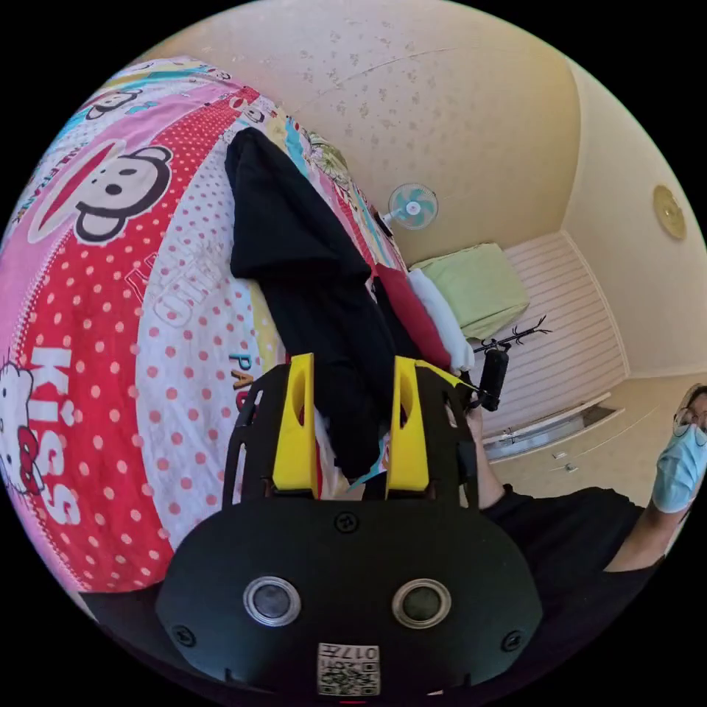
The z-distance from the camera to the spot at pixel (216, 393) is 13.7 centimeters.
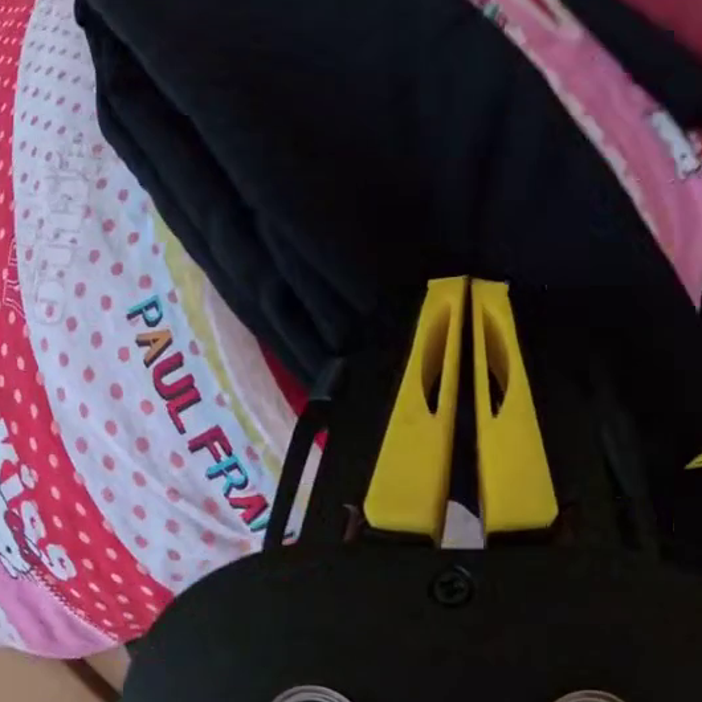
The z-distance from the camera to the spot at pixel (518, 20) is 22.8 centimeters.
